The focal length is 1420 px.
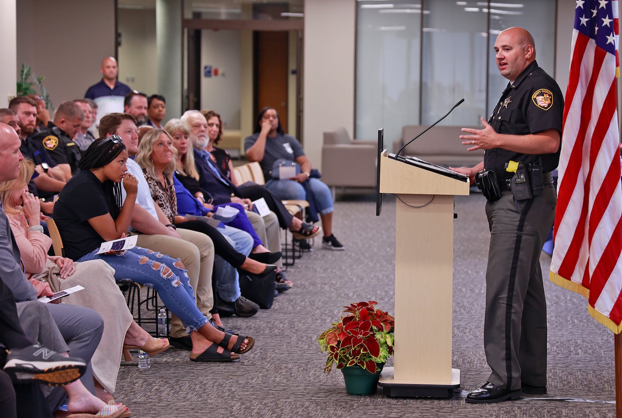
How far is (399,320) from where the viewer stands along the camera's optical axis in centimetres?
612

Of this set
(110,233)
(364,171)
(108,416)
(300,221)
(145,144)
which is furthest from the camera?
(364,171)

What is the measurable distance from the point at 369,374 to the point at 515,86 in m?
1.40

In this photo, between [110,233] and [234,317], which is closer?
[110,233]

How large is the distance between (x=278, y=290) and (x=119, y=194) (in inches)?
134

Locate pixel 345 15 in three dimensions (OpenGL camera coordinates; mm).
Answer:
(587, 3300, -24297)

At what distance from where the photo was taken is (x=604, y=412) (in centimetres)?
584

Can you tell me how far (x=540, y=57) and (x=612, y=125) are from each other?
19327mm

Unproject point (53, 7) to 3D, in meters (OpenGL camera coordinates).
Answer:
(-4.24, 3.31, -23.45)

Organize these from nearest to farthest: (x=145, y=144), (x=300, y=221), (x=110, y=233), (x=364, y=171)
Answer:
(x=110, y=233) < (x=145, y=144) < (x=300, y=221) < (x=364, y=171)

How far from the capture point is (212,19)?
984 inches

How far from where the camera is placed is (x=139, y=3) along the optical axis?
2453 centimetres

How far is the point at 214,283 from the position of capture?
8672 mm

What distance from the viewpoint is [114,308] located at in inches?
237

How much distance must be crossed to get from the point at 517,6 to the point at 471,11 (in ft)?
2.57

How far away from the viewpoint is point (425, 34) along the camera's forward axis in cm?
2452

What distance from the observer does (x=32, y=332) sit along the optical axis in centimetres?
479

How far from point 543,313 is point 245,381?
143cm

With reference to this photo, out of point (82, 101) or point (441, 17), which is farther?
point (441, 17)

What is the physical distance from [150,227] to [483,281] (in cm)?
397

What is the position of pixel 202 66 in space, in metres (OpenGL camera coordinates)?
(-2.51, 3.30, -33.03)

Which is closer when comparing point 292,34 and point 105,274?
point 105,274

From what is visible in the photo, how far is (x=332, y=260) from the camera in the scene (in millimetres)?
12937
